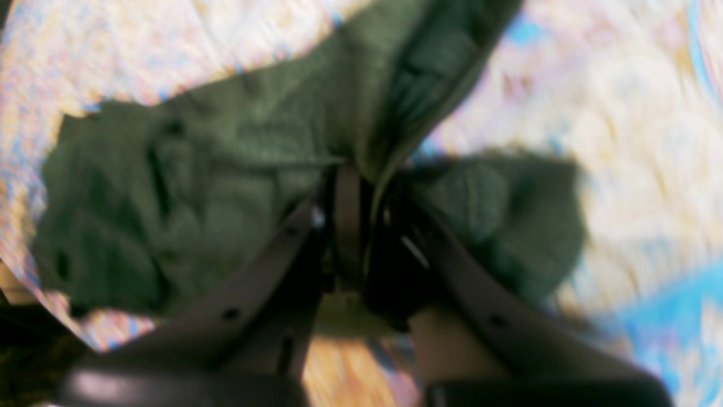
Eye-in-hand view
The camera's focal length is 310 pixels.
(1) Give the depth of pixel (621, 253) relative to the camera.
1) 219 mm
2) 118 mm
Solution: 2) 118 mm
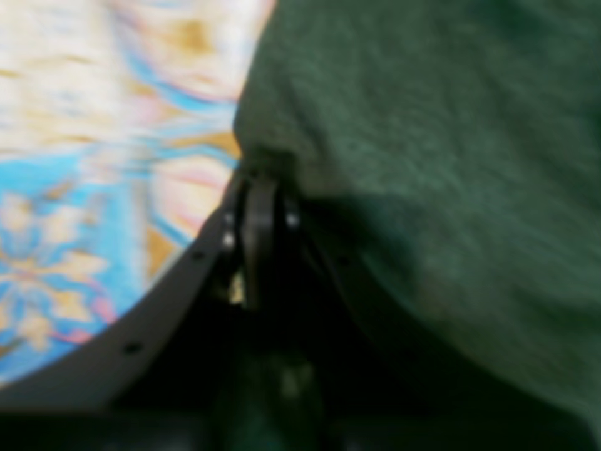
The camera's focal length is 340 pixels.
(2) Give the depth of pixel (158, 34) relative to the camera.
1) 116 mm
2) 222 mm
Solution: 1) 116 mm
